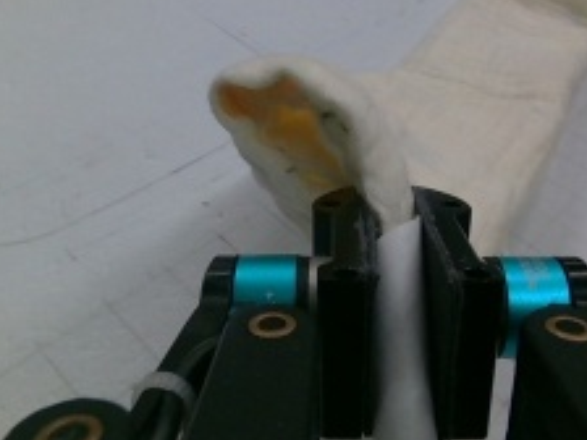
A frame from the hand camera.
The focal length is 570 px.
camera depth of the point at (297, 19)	11.2 in
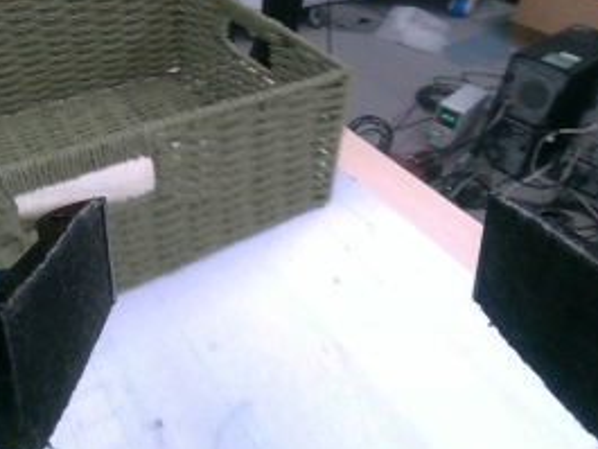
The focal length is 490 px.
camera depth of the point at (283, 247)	15.0 in
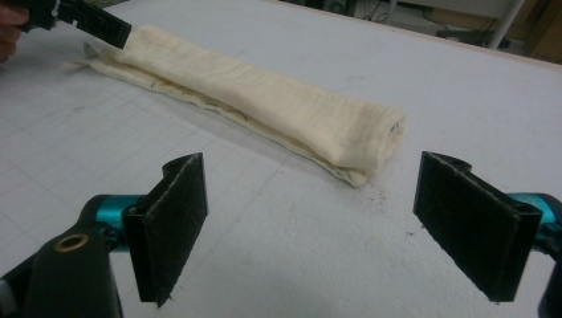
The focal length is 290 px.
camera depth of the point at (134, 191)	7.4 in
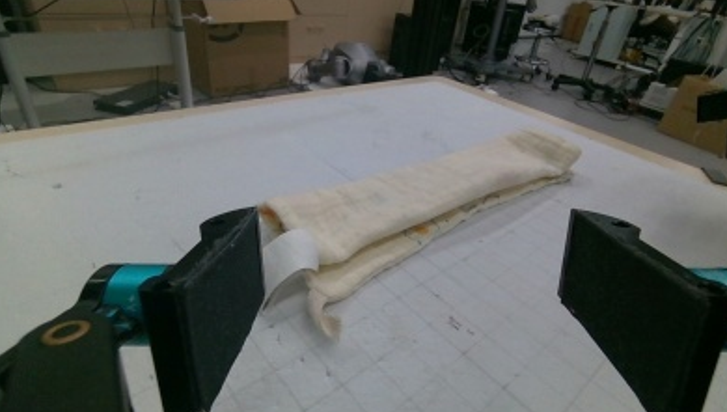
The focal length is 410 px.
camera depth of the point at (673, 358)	2.5 in
